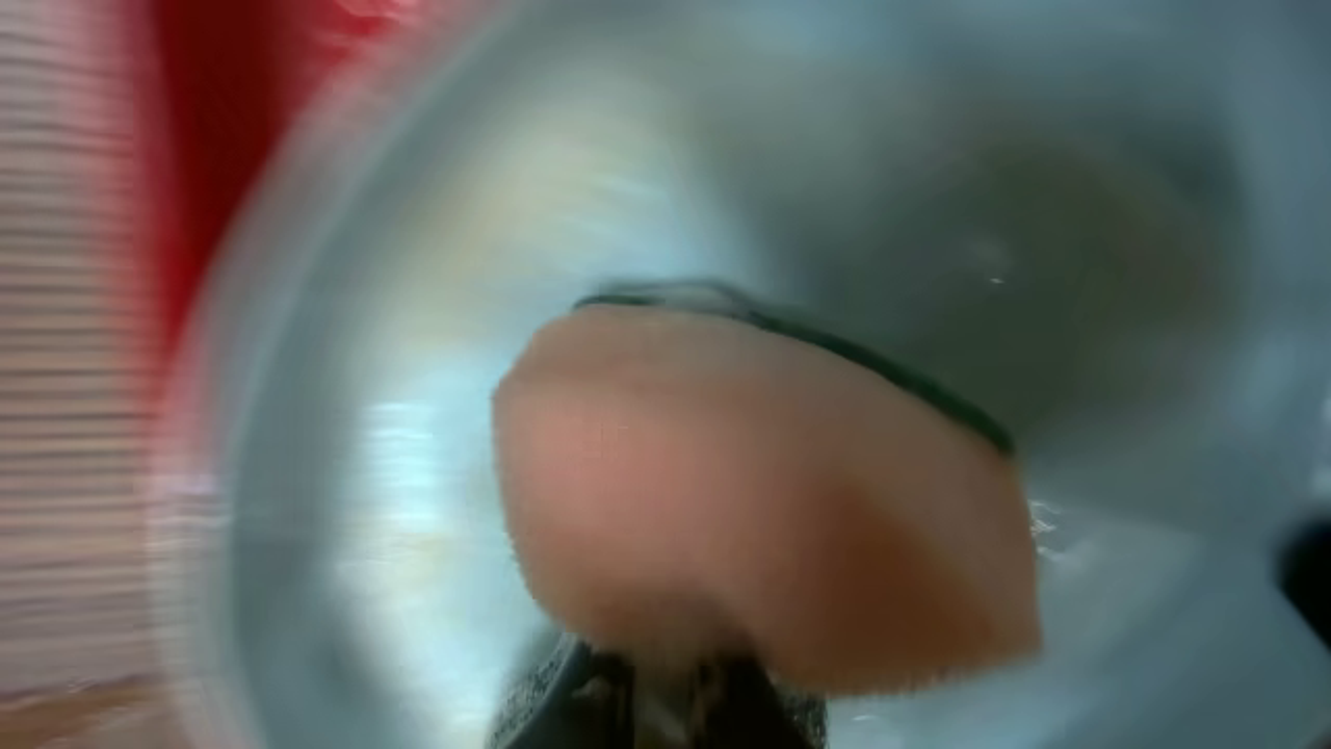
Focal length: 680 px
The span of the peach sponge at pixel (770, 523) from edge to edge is 3.7 cm.
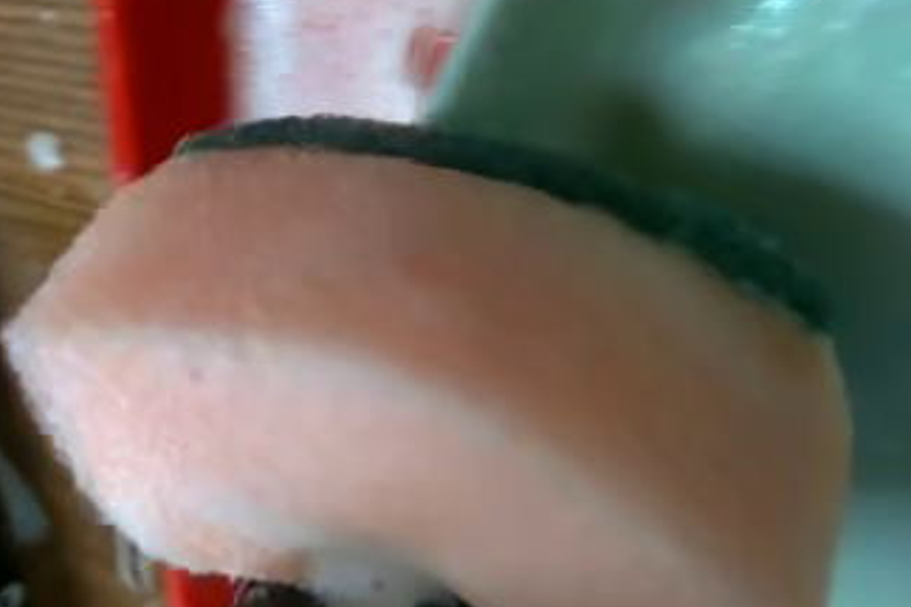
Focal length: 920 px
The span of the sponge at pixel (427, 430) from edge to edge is 3.9 cm.
